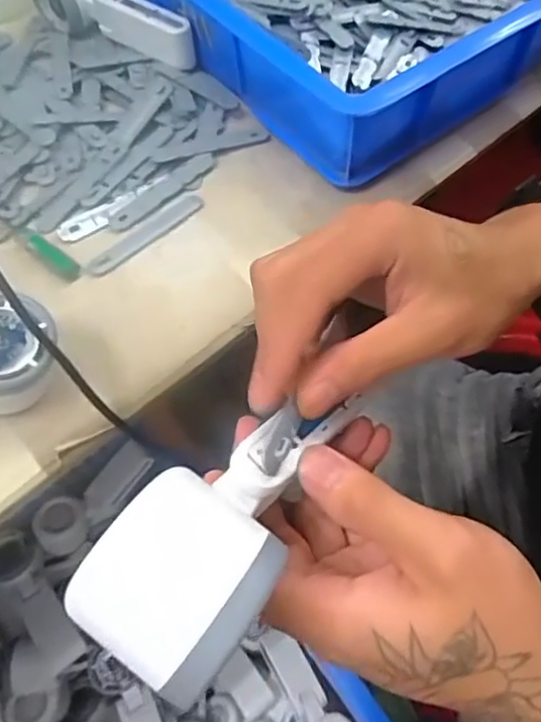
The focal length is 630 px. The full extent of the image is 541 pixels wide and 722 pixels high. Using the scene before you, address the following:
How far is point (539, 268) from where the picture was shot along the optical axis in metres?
0.287

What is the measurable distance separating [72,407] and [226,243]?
0.489 feet

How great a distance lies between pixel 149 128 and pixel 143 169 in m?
0.043

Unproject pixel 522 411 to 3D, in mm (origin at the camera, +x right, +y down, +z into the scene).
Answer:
(213, 41, 519)

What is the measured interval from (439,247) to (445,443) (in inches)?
12.05

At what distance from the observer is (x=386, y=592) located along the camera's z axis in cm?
24.1

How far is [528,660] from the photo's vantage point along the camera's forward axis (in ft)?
0.766

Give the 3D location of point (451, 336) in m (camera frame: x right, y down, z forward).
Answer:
(0.077, -0.011, 0.260)

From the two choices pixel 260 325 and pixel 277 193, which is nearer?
pixel 260 325

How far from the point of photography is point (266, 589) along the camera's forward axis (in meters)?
0.209

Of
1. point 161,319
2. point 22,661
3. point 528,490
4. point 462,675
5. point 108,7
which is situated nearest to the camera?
point 462,675

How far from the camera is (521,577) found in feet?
0.787

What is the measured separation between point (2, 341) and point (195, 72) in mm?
305

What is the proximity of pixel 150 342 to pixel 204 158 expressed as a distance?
16.1cm

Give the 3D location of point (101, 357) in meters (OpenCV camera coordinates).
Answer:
(-0.103, -0.004, 0.407)

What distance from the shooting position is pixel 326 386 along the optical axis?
25.8 centimetres

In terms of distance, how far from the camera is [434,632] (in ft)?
0.756

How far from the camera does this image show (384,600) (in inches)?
9.37

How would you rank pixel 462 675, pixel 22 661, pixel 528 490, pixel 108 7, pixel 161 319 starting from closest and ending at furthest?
pixel 462 675 → pixel 161 319 → pixel 528 490 → pixel 108 7 → pixel 22 661

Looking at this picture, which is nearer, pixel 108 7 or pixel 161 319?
pixel 161 319

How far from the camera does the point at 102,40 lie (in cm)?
55.5

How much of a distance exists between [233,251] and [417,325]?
21.1cm

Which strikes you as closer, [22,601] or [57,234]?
[57,234]
